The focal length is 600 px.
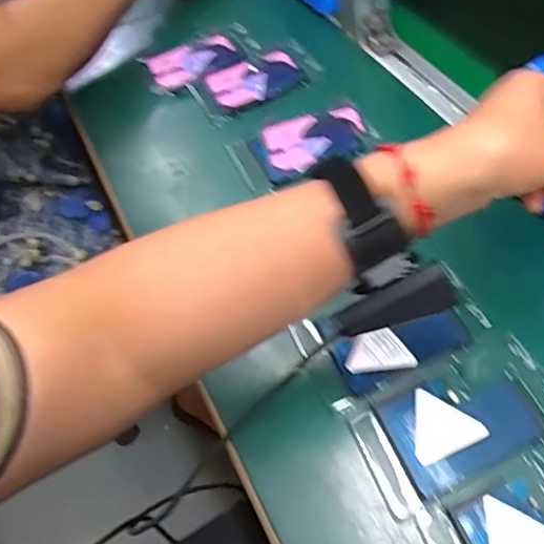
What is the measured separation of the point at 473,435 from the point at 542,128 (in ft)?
0.613

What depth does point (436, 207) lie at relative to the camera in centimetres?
31.1

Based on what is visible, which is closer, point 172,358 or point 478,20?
point 172,358

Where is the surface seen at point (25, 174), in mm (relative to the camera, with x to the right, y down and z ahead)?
(-292, -118, 740)

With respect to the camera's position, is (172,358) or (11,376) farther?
(172,358)

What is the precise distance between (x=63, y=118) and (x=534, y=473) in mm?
688

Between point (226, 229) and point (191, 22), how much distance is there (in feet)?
1.702

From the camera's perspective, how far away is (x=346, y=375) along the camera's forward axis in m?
0.397

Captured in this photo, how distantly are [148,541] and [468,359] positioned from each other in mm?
338

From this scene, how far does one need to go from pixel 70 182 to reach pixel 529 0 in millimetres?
635

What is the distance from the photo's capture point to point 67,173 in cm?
79.5

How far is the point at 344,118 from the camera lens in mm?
544

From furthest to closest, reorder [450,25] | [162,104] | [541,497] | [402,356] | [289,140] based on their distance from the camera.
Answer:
[450,25]
[162,104]
[289,140]
[402,356]
[541,497]

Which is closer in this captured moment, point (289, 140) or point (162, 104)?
point (289, 140)

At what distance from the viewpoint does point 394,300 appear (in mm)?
339

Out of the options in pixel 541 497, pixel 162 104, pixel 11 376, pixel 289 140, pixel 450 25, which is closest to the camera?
pixel 11 376

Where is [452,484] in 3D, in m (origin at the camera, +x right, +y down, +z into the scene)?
(0.107, 0.125, 0.353)

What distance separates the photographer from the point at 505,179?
1.008ft

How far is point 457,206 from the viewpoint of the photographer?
31.6 cm

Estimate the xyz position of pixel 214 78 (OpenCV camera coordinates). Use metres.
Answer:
(-0.058, -0.199, 0.608)

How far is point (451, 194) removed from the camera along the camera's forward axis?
1.011ft

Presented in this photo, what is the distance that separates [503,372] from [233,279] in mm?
196

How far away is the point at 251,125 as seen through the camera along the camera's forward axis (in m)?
0.579
